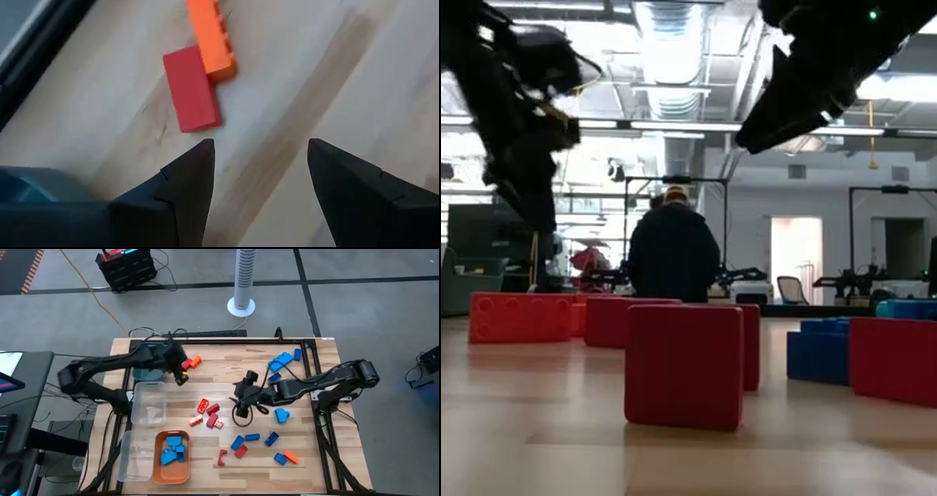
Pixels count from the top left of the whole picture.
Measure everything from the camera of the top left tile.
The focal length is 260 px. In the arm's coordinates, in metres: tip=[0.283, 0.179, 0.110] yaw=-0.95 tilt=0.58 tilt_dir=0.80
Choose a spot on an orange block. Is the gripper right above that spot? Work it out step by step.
Orange block: pixel (212, 41)
Spot straight below the gripper: (264, 157)
Error right in the image ≈ -0.036 m
Error up in the image ≈ 0.084 m
Image right, in the arm's axes = (cos(yaw), sin(yaw)) = (cos(-0.95), sin(-0.95)) = (0.582, -0.813)
Image up, in the arm's axes = (-sin(yaw), cos(yaw)) = (0.813, 0.582)
Move = error right × image right + error up × image up = -0.036 × (0.582, -0.813) + 0.084 × (0.813, 0.582) = (0.047, 0.078) m
Target = tip + move = (0.283, 0.179) + (0.047, 0.078) = (0.330, 0.257) m
Length of the move = √(0.047² + 0.078²) = 0.091 m
Lined up (within 0.02 m)? 0.091 ≥ 0.02, so no
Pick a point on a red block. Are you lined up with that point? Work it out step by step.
Red block: pixel (189, 89)
Spot straight below the gripper: (264, 157)
Error right in the image ≈ -0.053 m
Error up in the image ≈ 0.048 m
Image right, in the arm's axes = (cos(yaw), sin(yaw)) = (cos(-0.95), sin(-0.95)) = (0.582, -0.813)
Image up, in the arm's axes = (-sin(yaw), cos(yaw)) = (0.813, 0.582)
Move = error right × image right + error up × image up = -0.053 × (0.582, -0.813) + 0.048 × (0.813, 0.582) = (0.008, 0.071) m
Target = tip + move = (0.283, 0.179) + (0.008, 0.071) = (0.291, 0.250) m
Length of the move = √(0.008² + 0.071²) = 0.071 m
Lined up (within 0.02 m)? 0.071 ≥ 0.02, so no
